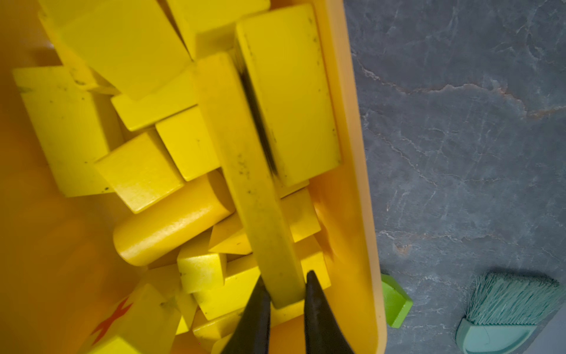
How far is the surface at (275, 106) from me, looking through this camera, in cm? 7.4 centimeters
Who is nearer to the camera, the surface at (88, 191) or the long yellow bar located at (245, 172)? the long yellow bar located at (245, 172)
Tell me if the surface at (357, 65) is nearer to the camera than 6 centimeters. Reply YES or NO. NO
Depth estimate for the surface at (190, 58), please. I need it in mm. 86 millimeters
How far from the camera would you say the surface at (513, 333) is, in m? 0.242 meters
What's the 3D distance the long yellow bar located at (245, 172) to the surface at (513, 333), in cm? 38.7 centimeters
